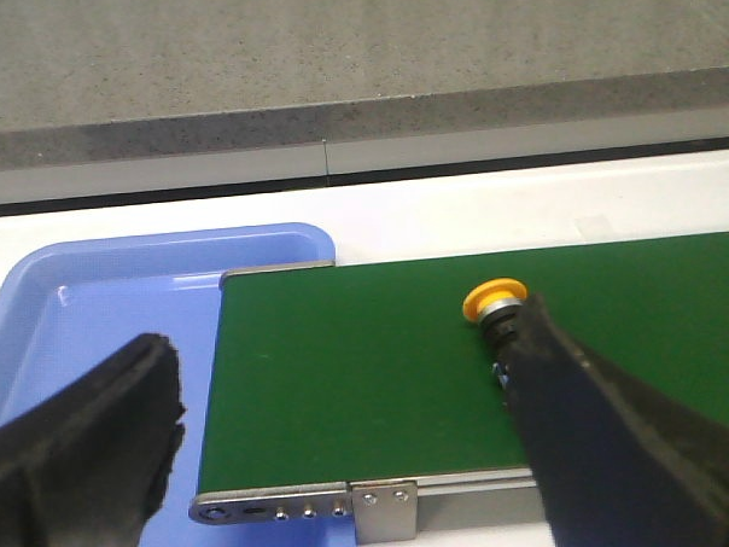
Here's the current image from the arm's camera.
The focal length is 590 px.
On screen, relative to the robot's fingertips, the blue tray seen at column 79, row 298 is higher.
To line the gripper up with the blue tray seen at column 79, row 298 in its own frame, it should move 20.8 centimetres to the left and 14.7 centimetres down.
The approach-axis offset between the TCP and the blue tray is 33.9 centimetres.
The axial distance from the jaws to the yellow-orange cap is 21.4 centimetres.
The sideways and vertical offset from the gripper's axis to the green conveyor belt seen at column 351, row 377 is 0.8 centimetres to the right and 12.3 centimetres down.
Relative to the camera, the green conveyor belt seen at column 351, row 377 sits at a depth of 33.8 centimetres.
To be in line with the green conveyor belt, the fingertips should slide 0.8 centimetres to the right.
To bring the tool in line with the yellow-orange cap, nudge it right.
